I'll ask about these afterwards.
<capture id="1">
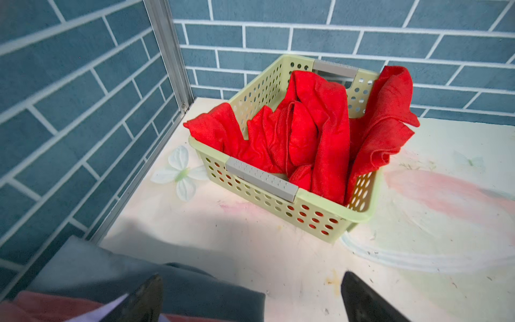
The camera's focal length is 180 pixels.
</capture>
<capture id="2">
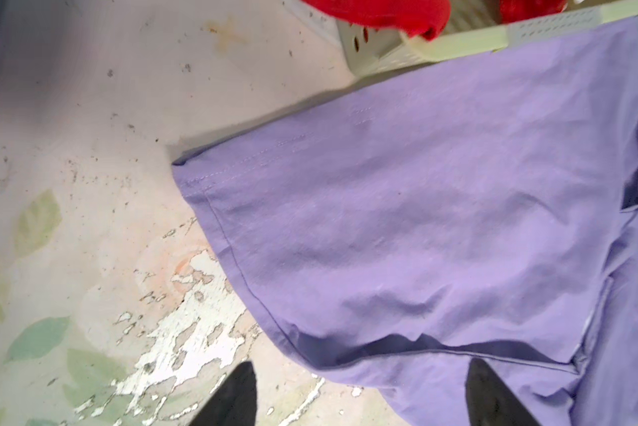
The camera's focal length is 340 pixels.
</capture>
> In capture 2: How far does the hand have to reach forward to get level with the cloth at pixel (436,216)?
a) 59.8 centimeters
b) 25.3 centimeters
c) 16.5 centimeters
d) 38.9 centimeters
c
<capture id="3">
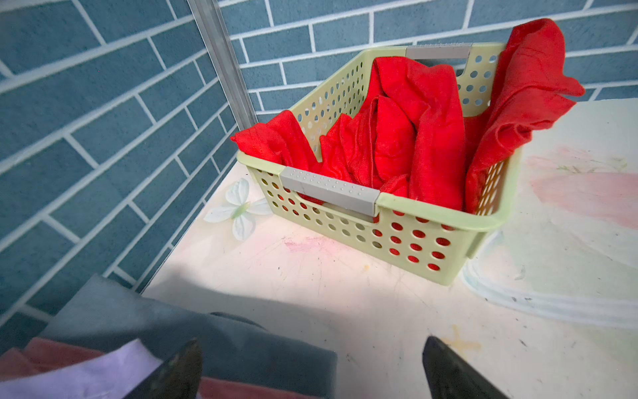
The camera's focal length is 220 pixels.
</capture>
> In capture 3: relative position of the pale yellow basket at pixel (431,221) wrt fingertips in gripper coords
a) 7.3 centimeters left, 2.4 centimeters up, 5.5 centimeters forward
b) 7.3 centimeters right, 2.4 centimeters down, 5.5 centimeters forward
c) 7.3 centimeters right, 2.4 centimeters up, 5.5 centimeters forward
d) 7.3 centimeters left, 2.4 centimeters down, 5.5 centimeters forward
c
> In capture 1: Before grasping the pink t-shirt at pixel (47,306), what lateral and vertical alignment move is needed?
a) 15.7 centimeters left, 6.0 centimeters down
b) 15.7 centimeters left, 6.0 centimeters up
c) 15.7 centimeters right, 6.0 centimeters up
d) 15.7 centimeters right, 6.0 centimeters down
a
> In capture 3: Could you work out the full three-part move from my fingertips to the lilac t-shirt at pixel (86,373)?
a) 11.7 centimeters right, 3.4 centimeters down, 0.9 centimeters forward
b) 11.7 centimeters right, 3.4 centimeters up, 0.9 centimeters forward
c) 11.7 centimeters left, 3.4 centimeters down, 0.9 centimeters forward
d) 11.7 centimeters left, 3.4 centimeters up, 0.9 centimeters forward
c
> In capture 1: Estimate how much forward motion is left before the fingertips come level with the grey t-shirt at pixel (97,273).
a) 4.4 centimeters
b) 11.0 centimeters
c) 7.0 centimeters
a
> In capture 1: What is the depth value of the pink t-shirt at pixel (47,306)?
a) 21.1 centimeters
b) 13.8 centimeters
b
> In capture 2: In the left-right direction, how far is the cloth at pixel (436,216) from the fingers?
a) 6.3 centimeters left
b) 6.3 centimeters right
b
